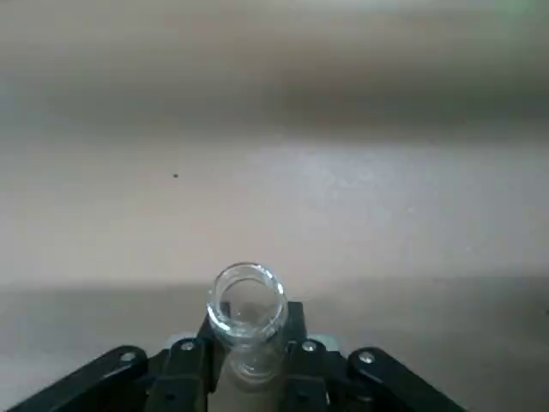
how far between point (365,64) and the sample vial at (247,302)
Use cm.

25.2cm

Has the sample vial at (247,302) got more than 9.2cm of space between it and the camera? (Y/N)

Y

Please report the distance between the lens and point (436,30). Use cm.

33.8cm

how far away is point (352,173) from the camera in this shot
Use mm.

225mm

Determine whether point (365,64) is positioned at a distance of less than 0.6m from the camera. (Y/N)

Y

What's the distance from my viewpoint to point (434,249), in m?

0.194m

